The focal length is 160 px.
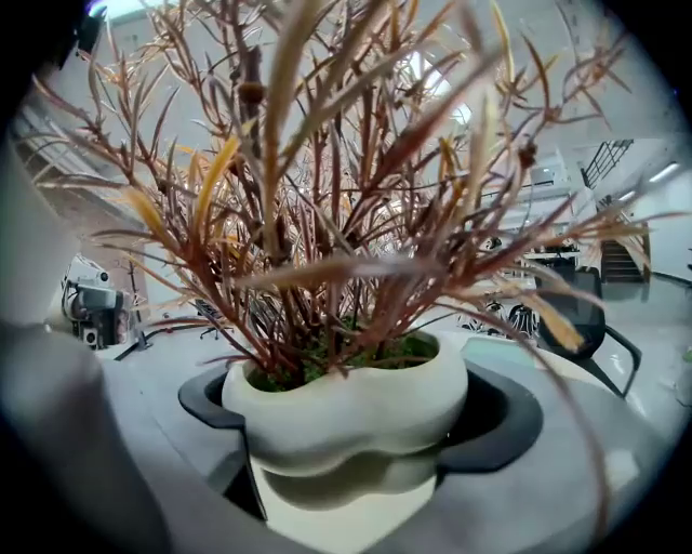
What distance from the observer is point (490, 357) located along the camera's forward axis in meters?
0.38

